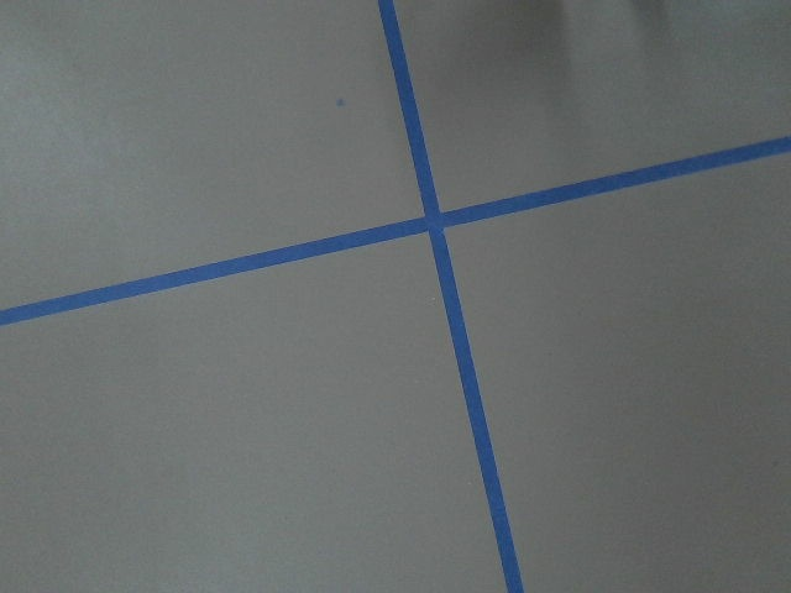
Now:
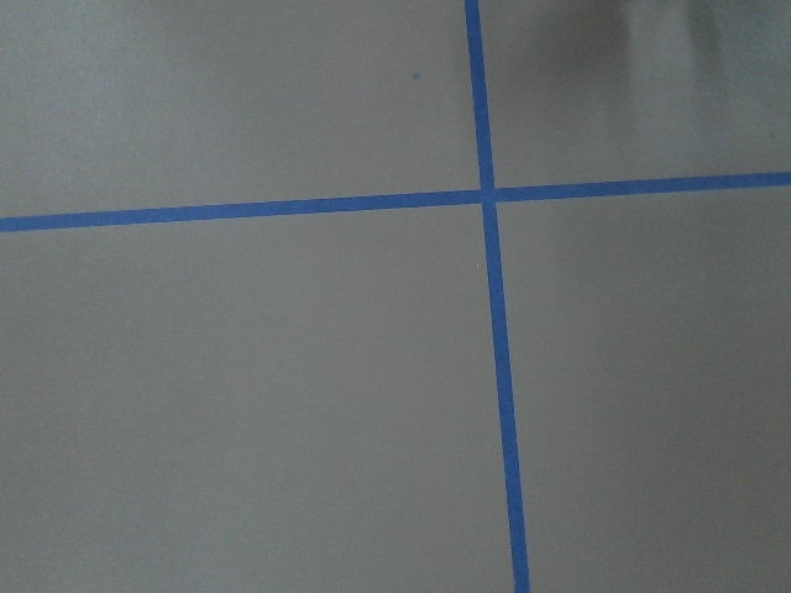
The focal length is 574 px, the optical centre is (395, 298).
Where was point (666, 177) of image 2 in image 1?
[622, 171]
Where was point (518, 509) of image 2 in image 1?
[508, 539]
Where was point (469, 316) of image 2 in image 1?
[431, 352]
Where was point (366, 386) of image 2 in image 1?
[337, 438]
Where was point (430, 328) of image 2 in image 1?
[393, 369]
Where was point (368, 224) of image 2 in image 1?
[314, 271]
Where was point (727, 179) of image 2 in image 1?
[689, 163]
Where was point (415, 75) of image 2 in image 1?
[339, 103]
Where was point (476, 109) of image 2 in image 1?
[408, 129]
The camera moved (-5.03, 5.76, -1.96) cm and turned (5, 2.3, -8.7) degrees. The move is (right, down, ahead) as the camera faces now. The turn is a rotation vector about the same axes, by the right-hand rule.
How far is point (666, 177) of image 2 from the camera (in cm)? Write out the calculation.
Same point in image 1: (622, 171)
Lens distortion: small
Corrected for the turn = (622, 171) rotated by (-5, -2.3, 8.7) degrees = (605, 257)
Disparity in y = 257 - 177 = 80 px
Pixels from centre = 257 - 298 = -41 px
Depth = (focal length * move down - pixels from centre * move ahead) / disparity = (574 * 5.76 - (-41) * (-1.96)) / 80 = (3306.24 - 80.36) / 80 = 3225.88 / 80 = 40.3 cm
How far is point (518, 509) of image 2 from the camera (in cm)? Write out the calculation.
Same point in image 1: (508, 539)
Lens distortion: small
Corrected for the turn = (508, 539) rotated by (-5, -2.3, 8.7) degrees = (446, 612)
Disparity in y = 612 - 509 = 103 px
Pixels from centre = 612 - 298 = 314 px
Depth = (focal length * move down - pixels from centre * move ahead) / disparity = (574 * 5.76 - 314 * (-1.96)) / 103 = (3306.24 - (-615.44)) / 103 = 3921.68 / 103 = 38.1 cm
